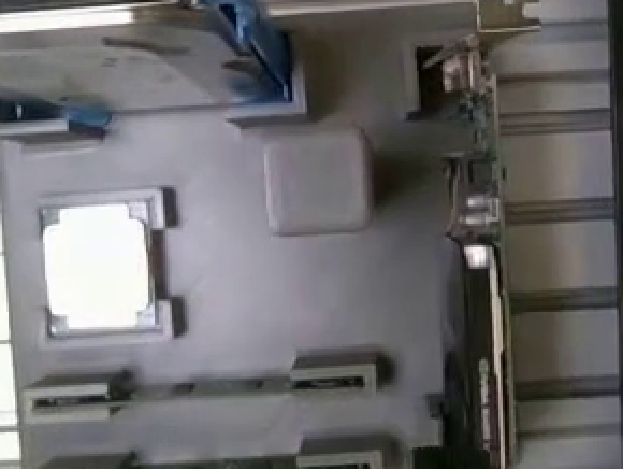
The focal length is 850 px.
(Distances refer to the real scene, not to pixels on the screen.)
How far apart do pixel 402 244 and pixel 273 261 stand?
56mm

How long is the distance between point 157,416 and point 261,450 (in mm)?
47

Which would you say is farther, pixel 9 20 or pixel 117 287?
pixel 117 287

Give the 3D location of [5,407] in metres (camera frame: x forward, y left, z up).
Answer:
(0.390, 0.135, -0.077)

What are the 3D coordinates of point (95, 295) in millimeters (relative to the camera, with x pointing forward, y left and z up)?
(365, 90, -26)

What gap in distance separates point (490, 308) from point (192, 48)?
0.13 metres

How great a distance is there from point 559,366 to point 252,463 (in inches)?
5.55

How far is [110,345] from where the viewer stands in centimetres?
37.6

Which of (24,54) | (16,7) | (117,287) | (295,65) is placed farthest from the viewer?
(117,287)

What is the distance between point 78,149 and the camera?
0.38 metres

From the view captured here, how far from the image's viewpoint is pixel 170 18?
0.23m

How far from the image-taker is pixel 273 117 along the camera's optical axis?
0.34 metres

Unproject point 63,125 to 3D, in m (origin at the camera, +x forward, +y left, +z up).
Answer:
(0.338, 0.096, 0.043)

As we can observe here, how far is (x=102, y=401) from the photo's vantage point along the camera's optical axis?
14.04 inches

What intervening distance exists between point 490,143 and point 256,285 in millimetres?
130

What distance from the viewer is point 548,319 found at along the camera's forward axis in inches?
14.46

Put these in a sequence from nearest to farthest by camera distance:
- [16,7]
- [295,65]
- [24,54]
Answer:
[16,7] < [24,54] < [295,65]

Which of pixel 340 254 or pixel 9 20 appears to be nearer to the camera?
pixel 9 20

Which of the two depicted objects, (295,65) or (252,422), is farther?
(252,422)

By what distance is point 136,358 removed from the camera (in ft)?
1.24

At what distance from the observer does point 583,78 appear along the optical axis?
0.36 metres

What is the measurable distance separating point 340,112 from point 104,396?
155 mm

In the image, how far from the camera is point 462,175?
0.997 ft
